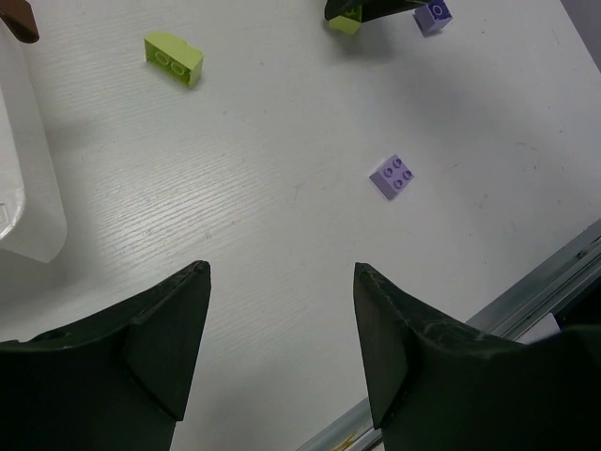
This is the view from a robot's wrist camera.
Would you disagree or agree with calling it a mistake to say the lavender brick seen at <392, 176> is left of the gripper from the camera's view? agree
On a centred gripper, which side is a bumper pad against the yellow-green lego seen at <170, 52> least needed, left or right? right
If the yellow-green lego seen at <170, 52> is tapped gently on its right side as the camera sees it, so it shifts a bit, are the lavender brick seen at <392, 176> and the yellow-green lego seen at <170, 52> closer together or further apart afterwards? further apart
